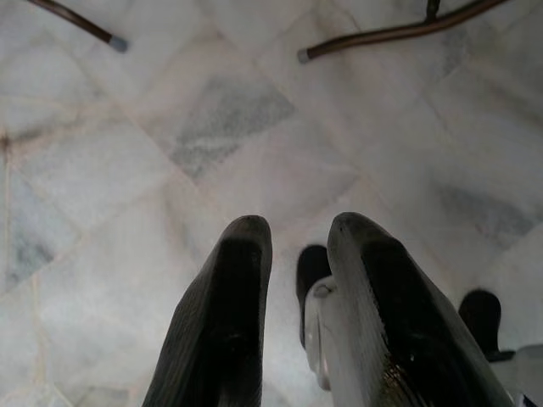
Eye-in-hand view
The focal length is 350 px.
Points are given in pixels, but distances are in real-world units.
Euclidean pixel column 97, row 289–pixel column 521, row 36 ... 102.5 cm
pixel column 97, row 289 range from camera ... 67.1 cm
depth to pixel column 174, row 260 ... 66.9 cm
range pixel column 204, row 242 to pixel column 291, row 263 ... 17.4 cm
